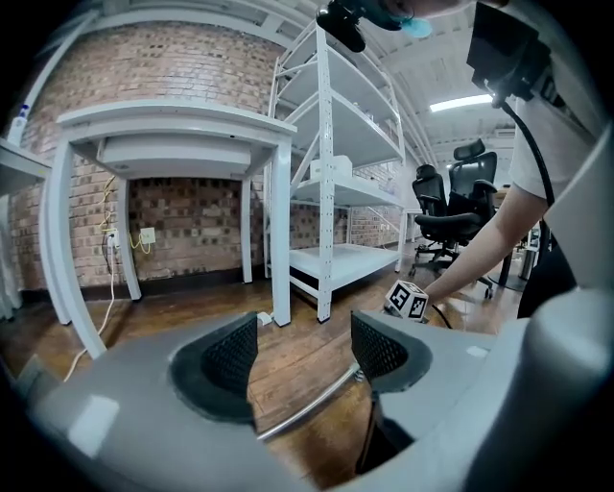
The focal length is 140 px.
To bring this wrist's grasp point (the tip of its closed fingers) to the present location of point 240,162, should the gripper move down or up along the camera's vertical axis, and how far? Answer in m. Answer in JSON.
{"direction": "up", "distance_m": 0.320}

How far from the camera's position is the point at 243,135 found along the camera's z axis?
35.8 centimetres

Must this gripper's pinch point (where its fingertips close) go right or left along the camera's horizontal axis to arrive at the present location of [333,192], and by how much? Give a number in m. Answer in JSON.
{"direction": "right", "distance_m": 0.093}

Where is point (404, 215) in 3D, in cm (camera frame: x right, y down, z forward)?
(81.8, -22.7, 106.3)

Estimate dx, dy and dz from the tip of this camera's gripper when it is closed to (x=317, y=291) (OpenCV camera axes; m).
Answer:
(0.040, 0.155, 0.491)

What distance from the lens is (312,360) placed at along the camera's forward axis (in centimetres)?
37.8

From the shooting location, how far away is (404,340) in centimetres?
4.6

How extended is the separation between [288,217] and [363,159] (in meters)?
1.121

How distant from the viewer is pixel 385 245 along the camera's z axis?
7.553ft

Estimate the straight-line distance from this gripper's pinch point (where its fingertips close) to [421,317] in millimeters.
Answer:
350

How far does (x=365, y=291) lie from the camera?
826 mm

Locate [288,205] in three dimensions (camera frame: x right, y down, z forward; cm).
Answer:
(-6.0, -12.9, 48.2)

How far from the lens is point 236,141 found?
1.287 ft

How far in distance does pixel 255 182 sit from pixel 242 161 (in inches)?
21.74

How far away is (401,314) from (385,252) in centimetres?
91.7

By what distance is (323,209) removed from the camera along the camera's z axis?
1.680 feet

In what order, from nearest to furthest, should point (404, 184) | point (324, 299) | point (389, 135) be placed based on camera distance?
point (324, 299)
point (404, 184)
point (389, 135)

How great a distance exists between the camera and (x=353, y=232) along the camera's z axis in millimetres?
1688

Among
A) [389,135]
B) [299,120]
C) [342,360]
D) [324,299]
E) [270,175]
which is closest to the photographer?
[342,360]

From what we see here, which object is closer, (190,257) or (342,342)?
(342,342)

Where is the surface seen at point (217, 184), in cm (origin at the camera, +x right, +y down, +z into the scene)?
(-55.4, -37.0, 79.2)

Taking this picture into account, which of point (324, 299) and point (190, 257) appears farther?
point (190, 257)

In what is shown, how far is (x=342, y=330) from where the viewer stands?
514 mm

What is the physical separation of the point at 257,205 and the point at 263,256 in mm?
369

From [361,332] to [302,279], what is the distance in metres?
0.867

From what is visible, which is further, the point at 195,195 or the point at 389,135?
the point at 389,135

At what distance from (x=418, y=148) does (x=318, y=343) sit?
5.008 meters
